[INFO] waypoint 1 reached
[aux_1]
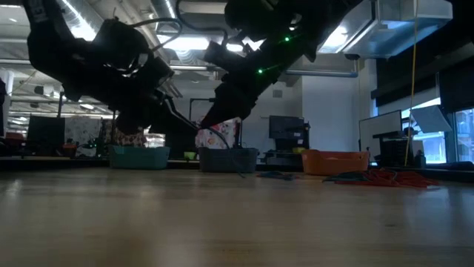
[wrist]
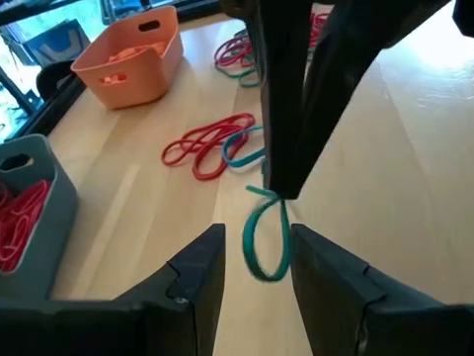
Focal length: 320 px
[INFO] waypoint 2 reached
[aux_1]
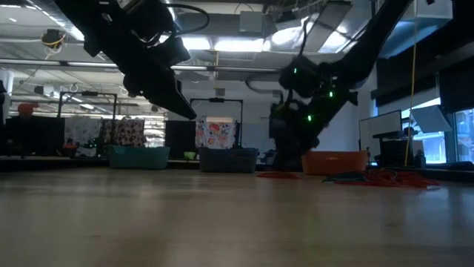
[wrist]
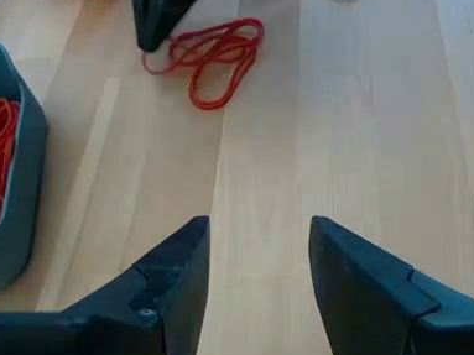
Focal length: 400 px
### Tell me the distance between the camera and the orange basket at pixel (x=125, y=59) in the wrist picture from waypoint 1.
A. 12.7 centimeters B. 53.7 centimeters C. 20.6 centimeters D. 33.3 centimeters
D

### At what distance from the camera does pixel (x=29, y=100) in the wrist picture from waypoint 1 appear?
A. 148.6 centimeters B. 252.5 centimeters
B

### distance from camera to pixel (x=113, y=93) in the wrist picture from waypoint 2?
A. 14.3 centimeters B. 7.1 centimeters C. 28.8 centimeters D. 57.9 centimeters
C

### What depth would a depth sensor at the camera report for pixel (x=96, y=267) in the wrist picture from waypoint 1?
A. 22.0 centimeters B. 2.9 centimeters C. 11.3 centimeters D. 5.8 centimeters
A

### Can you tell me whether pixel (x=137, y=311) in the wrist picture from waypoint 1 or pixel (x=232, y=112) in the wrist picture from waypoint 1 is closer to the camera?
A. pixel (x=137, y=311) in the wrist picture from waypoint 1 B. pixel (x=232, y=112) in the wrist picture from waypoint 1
A

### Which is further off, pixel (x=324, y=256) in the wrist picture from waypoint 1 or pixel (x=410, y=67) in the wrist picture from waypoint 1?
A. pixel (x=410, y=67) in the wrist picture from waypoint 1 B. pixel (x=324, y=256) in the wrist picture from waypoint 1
A

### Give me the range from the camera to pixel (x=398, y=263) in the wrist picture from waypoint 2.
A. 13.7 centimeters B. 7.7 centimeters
B

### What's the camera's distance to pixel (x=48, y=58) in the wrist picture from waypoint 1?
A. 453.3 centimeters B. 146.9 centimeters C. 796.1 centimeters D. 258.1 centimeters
D

